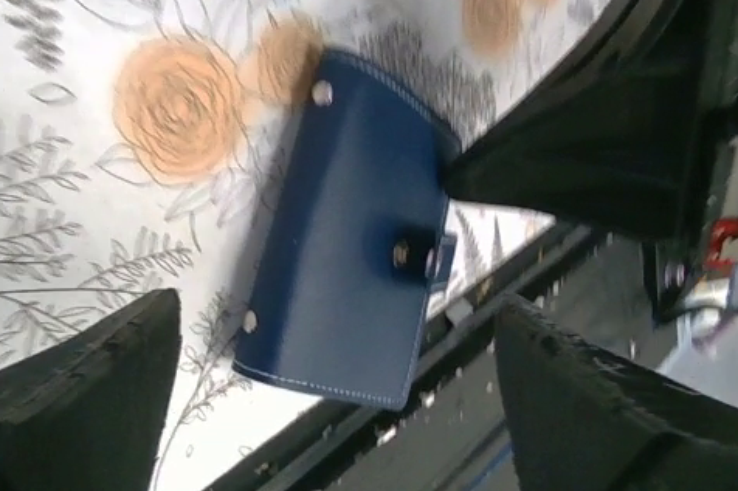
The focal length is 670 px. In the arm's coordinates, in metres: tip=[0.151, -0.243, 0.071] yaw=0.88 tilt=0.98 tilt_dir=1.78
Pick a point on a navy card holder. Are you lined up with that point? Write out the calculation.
Navy card holder: pixel (358, 242)
Where the gripper would land, going straight down: (187, 260)
Error right in the picture ≈ 0.053 m
Error up in the picture ≈ 0.001 m
Picture right, in the arm's axes = (cos(yaw), sin(yaw)) = (cos(0.88), sin(0.88)) = (0.637, 0.771)
Picture up, in the arm's axes = (-sin(yaw), cos(yaw)) = (-0.771, 0.637)
Move = error right * picture right + error up * picture up = 0.053 * (0.637, 0.771) + 0.001 * (-0.771, 0.637) = (0.033, 0.041) m
New position = tip + move = (0.151, -0.243) + (0.033, 0.041) = (0.184, -0.202) m
Distance to move = sqrt(0.033^2 + 0.041^2) = 0.053 m
Lined up (within 0.02 m)? 0.053 >= 0.02, so no
